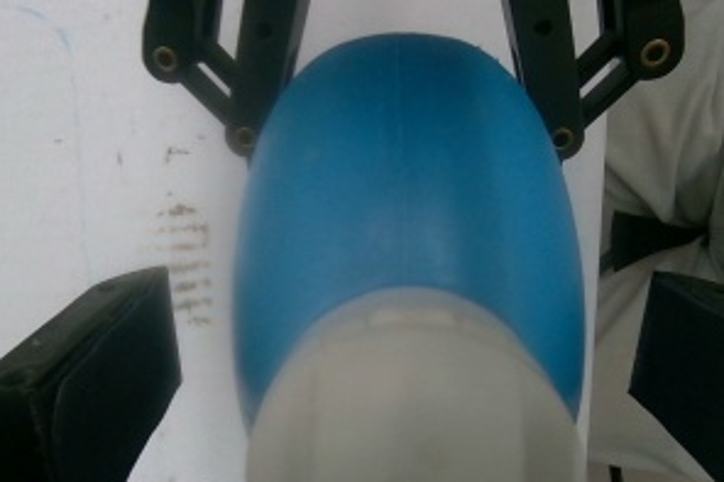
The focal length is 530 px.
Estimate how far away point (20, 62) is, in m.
0.307
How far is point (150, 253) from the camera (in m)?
0.317
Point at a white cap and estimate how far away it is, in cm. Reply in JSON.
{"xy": [414, 451], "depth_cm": 4.1}
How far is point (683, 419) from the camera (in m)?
0.097
